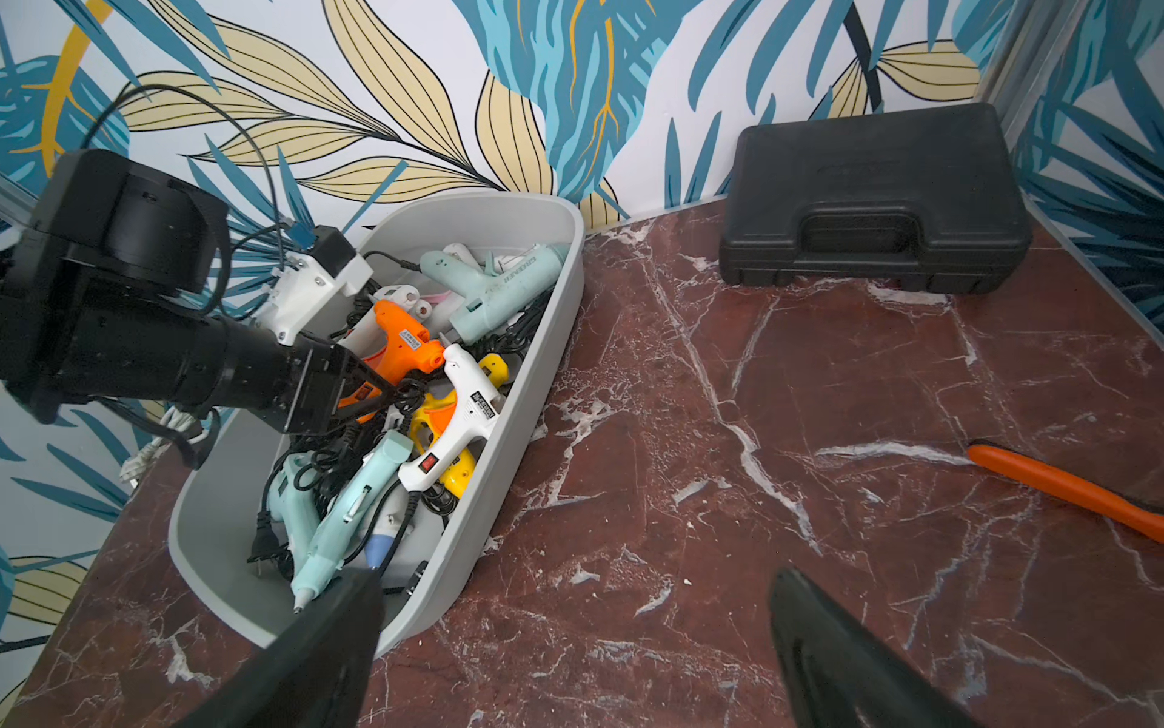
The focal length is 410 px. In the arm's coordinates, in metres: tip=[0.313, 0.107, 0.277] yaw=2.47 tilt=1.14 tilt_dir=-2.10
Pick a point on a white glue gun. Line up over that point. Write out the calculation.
White glue gun: at (479, 398)
Going straight down, the gripper lands at: (679, 664)
Error right in the image: about -0.151 m
Error up in the image: about 0.189 m
Image right, in the arm's axes = (cos(yaw), sin(yaw)) = (cos(2.47), sin(2.47)) = (-0.783, 0.622)
Image up, in the arm's axes = (-sin(yaw), cos(yaw)) = (-0.622, -0.783)
Move = error right * image right + error up * image up = -0.151 * (-0.783, 0.622) + 0.189 * (-0.622, -0.783) = (0.001, -0.242) m
Goal = tip + move = (0.313, 0.107) + (0.001, -0.242) = (0.314, -0.135) m
Distance to move = sqrt(0.001^2 + (-0.242)^2) = 0.242 m
Already lined up (within 0.02 m)? 0.242 >= 0.02, so no
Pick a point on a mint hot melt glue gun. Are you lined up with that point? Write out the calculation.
Mint hot melt glue gun: at (503, 294)
Going straight down, the gripper lands at: (679, 664)
Error right in the image: about -0.137 m
Error up in the image: about 0.307 m
Image right, in the arm's axes = (cos(yaw), sin(yaw)) = (cos(2.47), sin(2.47)) = (-0.783, 0.622)
Image up, in the arm's axes = (-sin(yaw), cos(yaw)) = (-0.622, -0.783)
Move = error right * image right + error up * image up = -0.137 * (-0.783, 0.622) + 0.307 * (-0.622, -0.783) = (-0.084, -0.326) m
Goal = tip + move = (0.313, 0.107) + (-0.084, -0.326) = (0.229, -0.219) m
Distance to move = sqrt((-0.084)^2 + (-0.326)^2) = 0.337 m
Lined up (within 0.02 m)? 0.337 >= 0.02, so no
